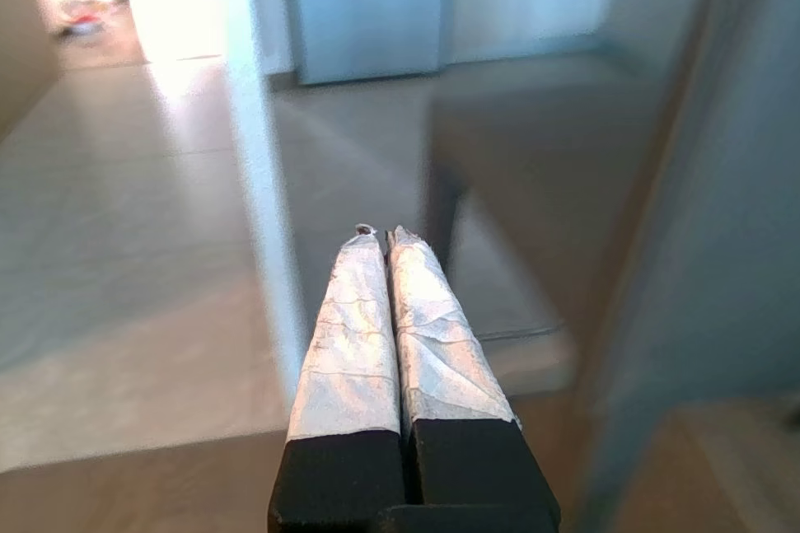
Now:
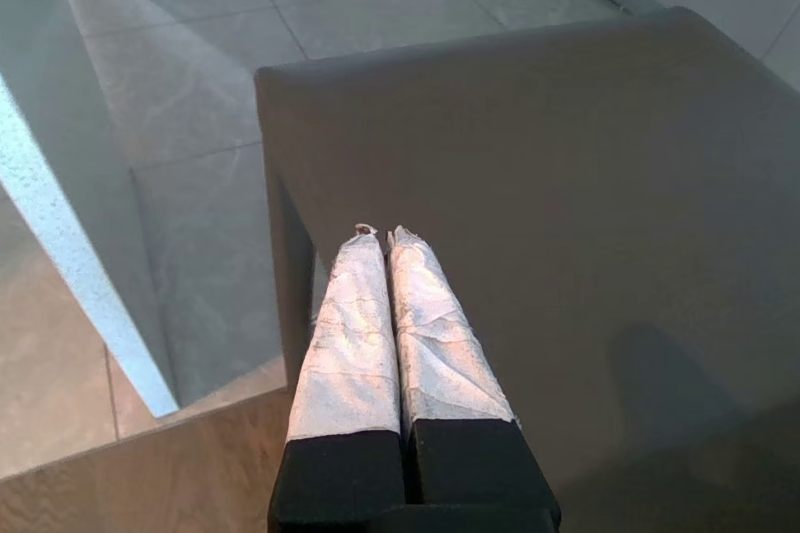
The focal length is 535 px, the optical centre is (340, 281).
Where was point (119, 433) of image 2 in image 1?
[258, 428]
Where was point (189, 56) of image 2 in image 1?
[348, 159]
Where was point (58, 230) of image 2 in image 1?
[265, 209]
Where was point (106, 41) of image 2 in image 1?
[284, 147]
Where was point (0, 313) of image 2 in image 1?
[179, 327]
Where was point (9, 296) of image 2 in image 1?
[187, 316]
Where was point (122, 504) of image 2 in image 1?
[255, 484]
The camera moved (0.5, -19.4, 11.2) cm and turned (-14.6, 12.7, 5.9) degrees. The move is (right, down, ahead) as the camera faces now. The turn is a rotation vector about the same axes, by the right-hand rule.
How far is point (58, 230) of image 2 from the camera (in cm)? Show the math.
Same point in image 1: (265, 209)
Lens distortion: small
With the camera's turn undone = (265, 209) rotated by (14.6, -12.7, -5.9) degrees = (111, 68)
Shift in y = 68 - 230 = -162 px
Pixels from centre = 68 - 281 = -213 px
Depth = (focal length * move down - pixels from centre * move ahead) / shift = (535 * (-19.4) - (-213) * 11.2) / (-162) = (-10379 - (-2385.6)) / (-162) = -7993.4 / (-162) = 49.3 cm
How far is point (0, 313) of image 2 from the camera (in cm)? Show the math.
Same point in image 1: (179, 327)
Lens distortion: small
With the camera's turn undone = (179, 327) rotated by (14.6, -12.7, -5.9) degrees = (35, 212)
Shift in y = 212 - 313 = -101 px
Pixels from centre = 212 - 281 = -69 px
Depth = (focal length * move down - pixels from centre * move ahead) / shift = (535 * (-19.4) - (-69) * 11.2) / (-101) = (-10379 - (-772.8)) / (-101) = -9606.2 / (-101) = 95.1 cm
